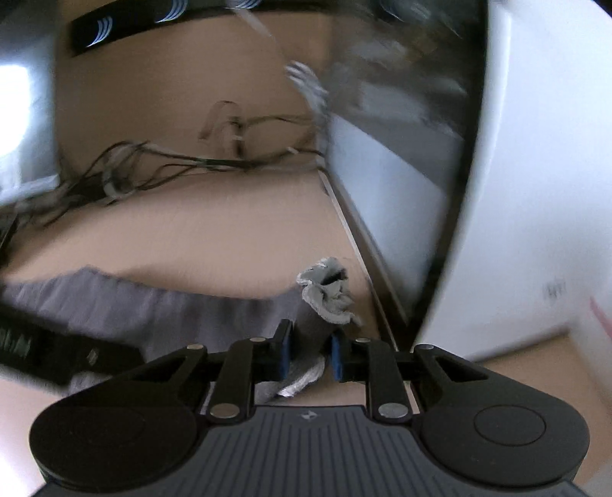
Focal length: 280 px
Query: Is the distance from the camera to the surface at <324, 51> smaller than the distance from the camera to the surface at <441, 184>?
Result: no
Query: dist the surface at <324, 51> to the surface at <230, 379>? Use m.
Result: 0.487 meters
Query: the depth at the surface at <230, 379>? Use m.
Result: 0.070 meters
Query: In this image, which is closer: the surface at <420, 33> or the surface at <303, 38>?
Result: the surface at <420, 33>
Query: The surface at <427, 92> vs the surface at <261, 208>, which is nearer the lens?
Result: the surface at <427, 92>
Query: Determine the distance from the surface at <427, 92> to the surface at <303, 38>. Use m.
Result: 0.358 meters
